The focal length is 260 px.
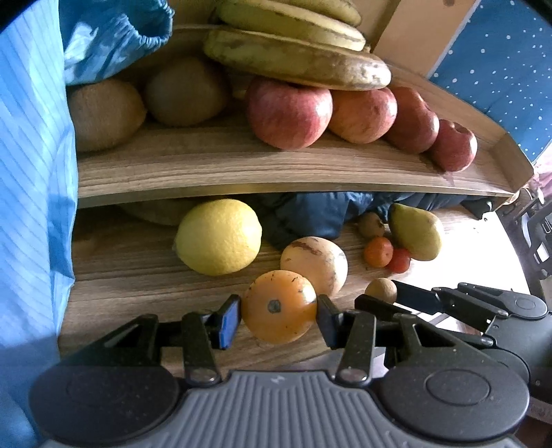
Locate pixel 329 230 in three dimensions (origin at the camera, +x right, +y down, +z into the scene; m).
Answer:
(0.045, -0.006, 0.216)

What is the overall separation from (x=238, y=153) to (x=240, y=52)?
0.073 metres

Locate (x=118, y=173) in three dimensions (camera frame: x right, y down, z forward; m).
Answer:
(-0.105, -0.042, 0.140)

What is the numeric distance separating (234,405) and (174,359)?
0.434 ft

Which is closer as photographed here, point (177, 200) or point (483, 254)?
point (177, 200)

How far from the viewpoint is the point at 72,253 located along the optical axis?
16.6cm

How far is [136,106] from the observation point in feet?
0.447

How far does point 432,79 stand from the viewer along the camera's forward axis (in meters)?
0.234

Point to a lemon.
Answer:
[218, 237]

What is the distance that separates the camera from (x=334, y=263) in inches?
7.03

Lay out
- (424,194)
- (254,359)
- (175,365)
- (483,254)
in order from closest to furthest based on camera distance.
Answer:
(175,365), (254,359), (424,194), (483,254)

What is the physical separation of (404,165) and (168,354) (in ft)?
0.880

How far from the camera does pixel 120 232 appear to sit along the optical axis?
7.43 inches

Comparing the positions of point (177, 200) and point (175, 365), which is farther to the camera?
point (177, 200)

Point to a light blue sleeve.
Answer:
(35, 172)

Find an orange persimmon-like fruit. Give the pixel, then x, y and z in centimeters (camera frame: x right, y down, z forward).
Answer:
(278,312), at (0.0, 4.0, 13.3)

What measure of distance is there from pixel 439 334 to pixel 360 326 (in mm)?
31

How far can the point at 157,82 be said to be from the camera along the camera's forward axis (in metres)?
0.135

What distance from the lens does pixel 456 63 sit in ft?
0.667

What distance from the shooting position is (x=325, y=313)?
0.120m
